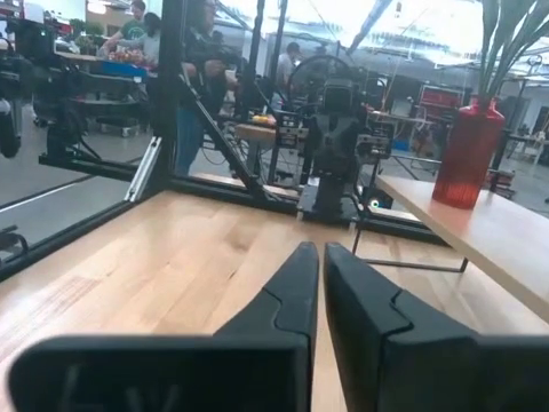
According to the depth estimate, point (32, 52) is 768 millimeters from the camera.
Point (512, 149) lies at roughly 4346 millimeters from the camera.
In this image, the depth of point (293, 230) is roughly 685 millimeters.
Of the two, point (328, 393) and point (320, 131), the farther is point (320, 131).
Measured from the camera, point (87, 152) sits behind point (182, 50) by 127 millimeters.
